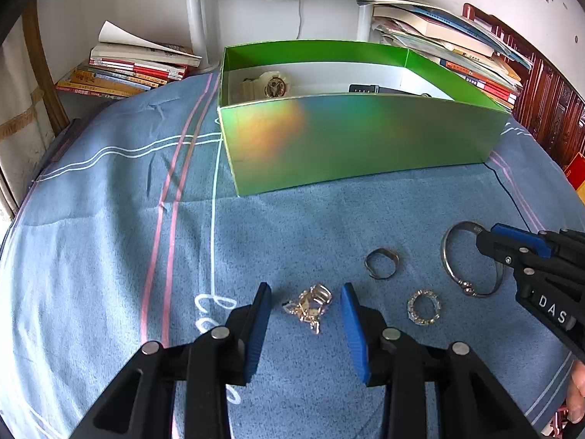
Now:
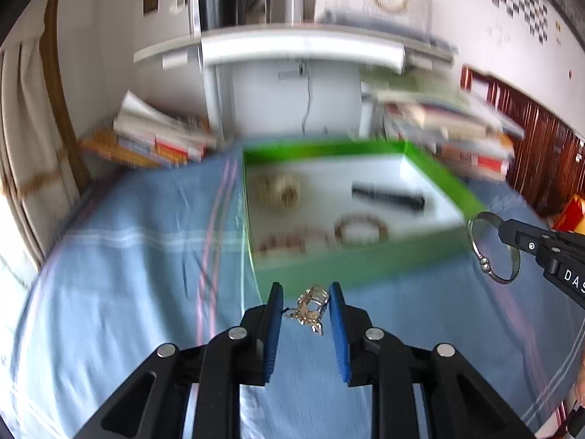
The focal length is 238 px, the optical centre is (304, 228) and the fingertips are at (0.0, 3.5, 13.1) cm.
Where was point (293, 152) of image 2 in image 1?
[281, 49]
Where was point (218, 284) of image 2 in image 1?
[186, 180]
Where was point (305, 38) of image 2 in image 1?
out of view
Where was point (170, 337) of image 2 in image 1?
[120, 241]
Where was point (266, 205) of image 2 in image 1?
[249, 99]
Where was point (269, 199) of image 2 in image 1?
[254, 94]
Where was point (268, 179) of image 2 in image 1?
[253, 77]
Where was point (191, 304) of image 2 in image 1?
[151, 203]
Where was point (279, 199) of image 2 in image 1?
[264, 90]
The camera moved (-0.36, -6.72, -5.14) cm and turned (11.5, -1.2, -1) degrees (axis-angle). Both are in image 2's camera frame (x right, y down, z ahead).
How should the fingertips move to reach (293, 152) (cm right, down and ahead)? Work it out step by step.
Same point in image 1: (281, 49)
Lens distortion: too large to triangulate
Depth by eye: about 33.3 cm
Right of the camera: about -1.6 cm
Down from the camera: about -11.1 cm
Offset = (right, down, depth) - fingertips = (-1.6, -11.1, 33.3) - (0.0, 3.5, 13.1) = (-1.6, -14.6, 20.2) cm
Between the fingers? no
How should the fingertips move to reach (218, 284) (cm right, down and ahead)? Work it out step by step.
Same point in image 1: (186, 180)
Lens distortion: too large to triangulate
Depth by eye: about 24.1 cm
Right of the camera: about -9.3 cm
Down from the camera: about 6.1 cm
Offset = (right, down, depth) - fingertips = (-9.3, 6.1, 24.1) - (0.0, 3.5, 13.1) = (-9.3, 2.6, 11.0) cm
Between the fingers? no
